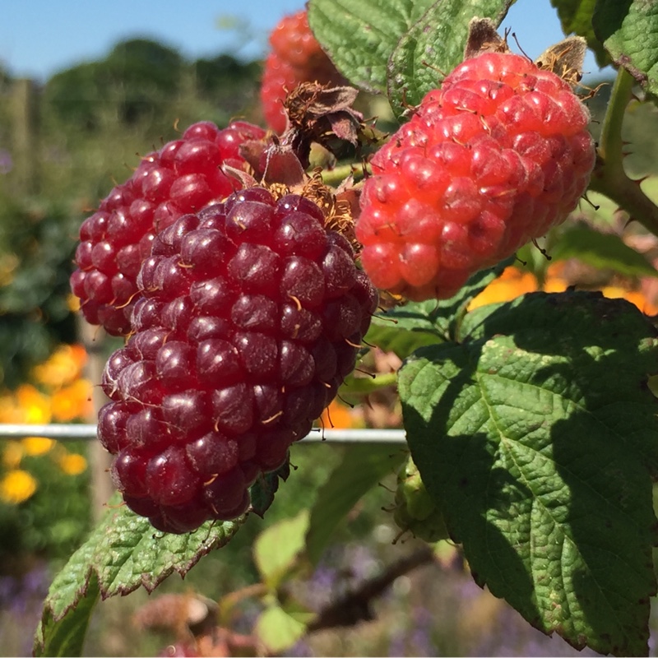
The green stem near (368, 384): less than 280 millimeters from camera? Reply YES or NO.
YES
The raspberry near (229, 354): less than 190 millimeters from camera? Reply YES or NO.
YES
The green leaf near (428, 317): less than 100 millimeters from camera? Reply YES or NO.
NO
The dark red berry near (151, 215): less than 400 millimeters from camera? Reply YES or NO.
YES
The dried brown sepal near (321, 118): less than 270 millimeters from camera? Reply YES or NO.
YES
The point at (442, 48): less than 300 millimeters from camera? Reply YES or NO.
YES
